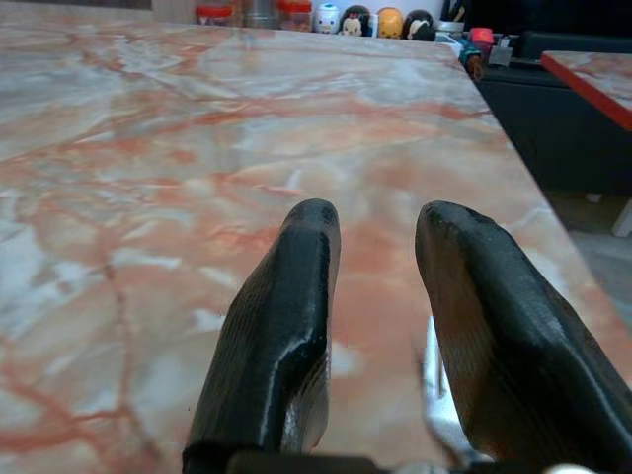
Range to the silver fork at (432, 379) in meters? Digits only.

0.154

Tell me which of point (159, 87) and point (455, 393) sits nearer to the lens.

point (455, 393)

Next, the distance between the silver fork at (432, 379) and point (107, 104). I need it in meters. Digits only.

0.377

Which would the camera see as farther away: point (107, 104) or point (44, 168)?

point (107, 104)

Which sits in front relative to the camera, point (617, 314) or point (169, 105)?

point (617, 314)

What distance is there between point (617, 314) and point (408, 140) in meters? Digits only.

0.201

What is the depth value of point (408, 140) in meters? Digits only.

0.340

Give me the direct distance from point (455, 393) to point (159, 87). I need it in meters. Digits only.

0.435

